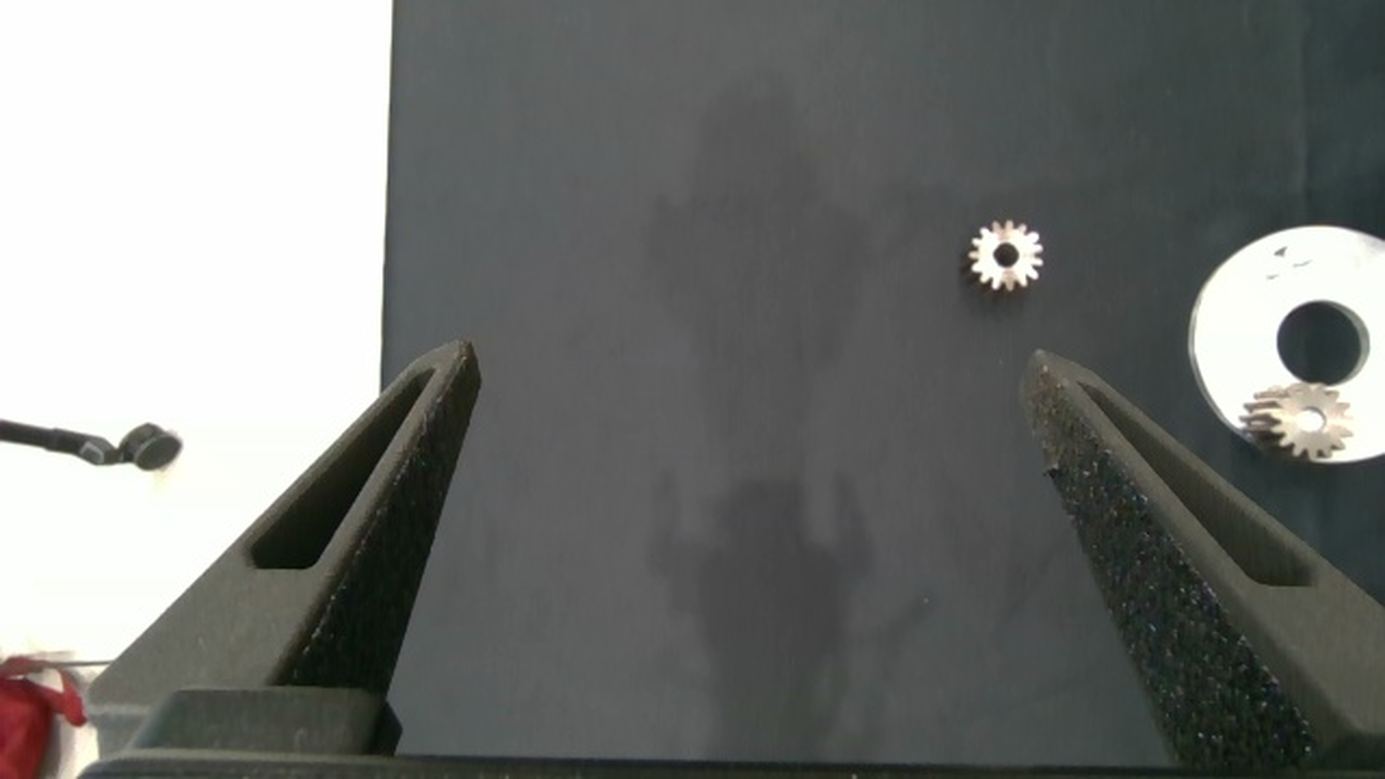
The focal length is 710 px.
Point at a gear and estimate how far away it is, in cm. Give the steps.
Position in the image: (1007, 249)
Endpoints: (970, 256), (1037, 256)
Span in the image = 1037 - 970 = 67 px
True span ~ 3.8 cm
Depth = focal length * true span / span in the image = 710 * 3.8 / 67 = 40.3 cm
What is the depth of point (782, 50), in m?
0.460
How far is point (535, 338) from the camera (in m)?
0.459
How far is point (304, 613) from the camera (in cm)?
7.0
